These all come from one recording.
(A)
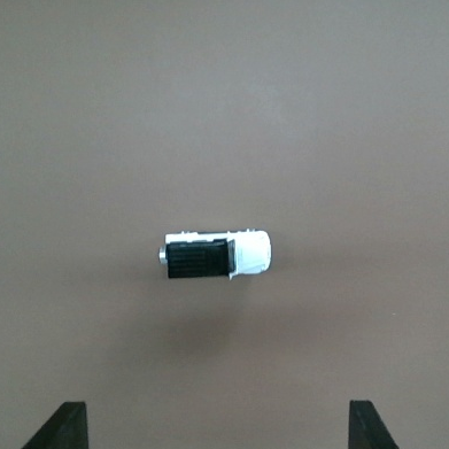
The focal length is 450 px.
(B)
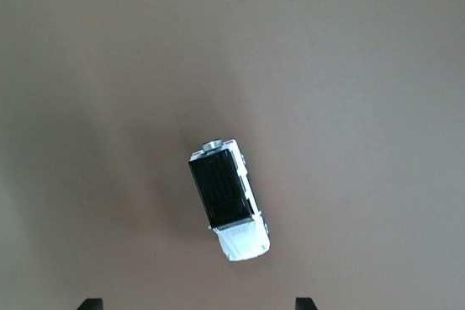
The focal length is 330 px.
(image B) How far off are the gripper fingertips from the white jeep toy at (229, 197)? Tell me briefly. 15.2 centimetres in a straight line.
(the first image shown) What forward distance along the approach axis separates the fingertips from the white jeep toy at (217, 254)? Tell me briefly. About 34.3 centimetres along the axis.
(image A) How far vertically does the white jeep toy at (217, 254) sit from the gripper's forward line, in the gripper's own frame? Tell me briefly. Nudge it 1.8 centimetres up.
